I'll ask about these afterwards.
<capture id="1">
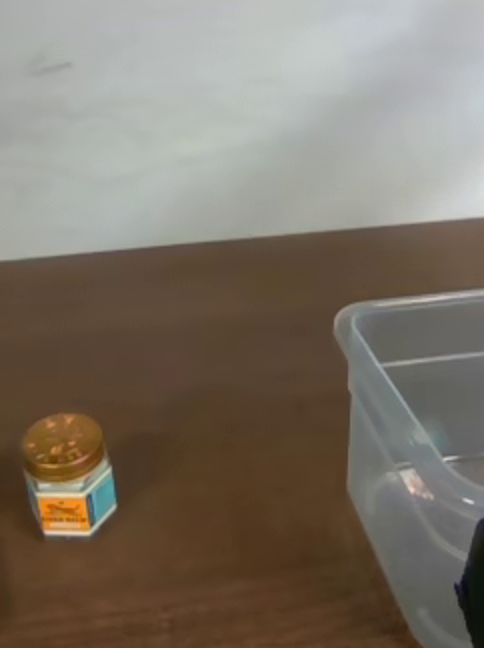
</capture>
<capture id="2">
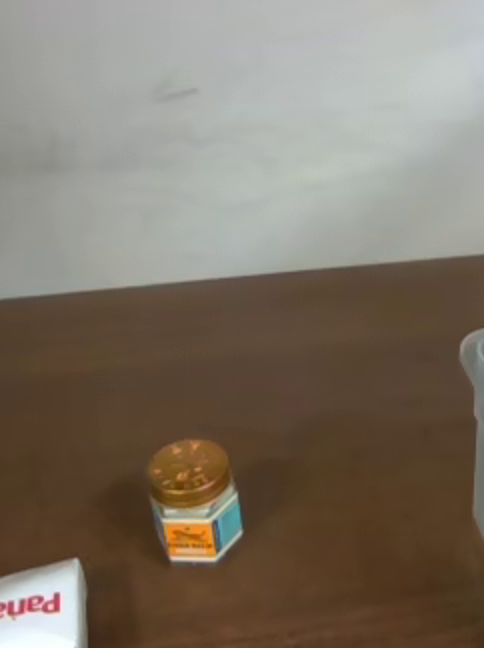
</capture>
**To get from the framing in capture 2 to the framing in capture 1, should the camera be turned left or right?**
right

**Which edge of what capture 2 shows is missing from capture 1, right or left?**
left

